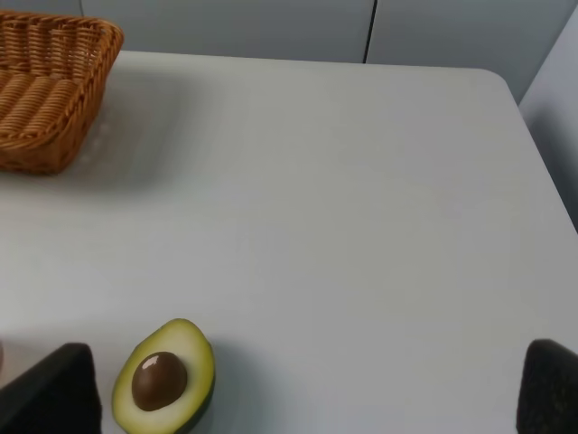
Pick the nearer of the spot at pixel <155, 141> and the spot at pixel <176, 262>.
Answer: The spot at pixel <176, 262>.
Say the depth of the spot at pixel <409, 18>.
Answer: 699 millimetres.
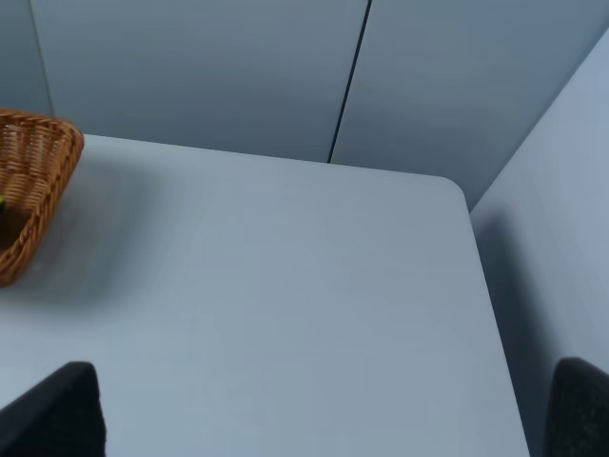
Pick the nearer of the spot at pixel <276, 381> and the spot at pixel <466, 259>.
Answer: The spot at pixel <276, 381>.
Say the depth of the spot at pixel <466, 353>.
Answer: 572 millimetres.
